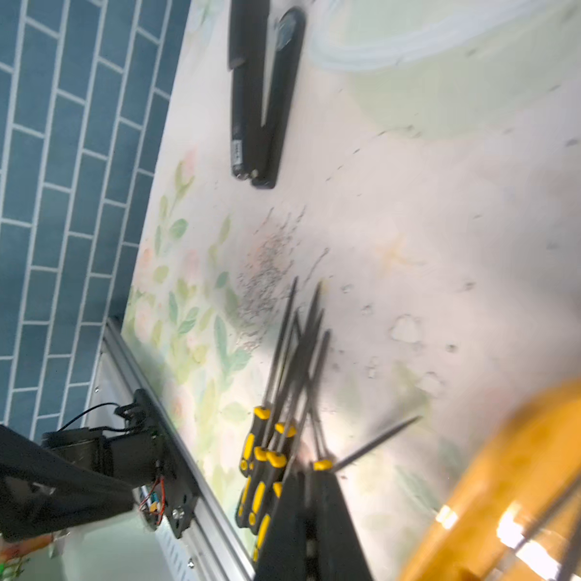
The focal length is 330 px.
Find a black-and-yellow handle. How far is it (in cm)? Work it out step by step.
Position in the image: (261, 412)
Endpoints: (244, 475), (263, 407)
Span in the image = sqrt((263 - 244)**2 + (475 - 407)**2) = 71 px
Real span ~ 6.0 cm
Depth = focal length * real span / span in the image = 330 * 6.0 / 71 = 27.9 cm
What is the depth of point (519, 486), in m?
0.16
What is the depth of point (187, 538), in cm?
37.0
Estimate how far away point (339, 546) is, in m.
0.07
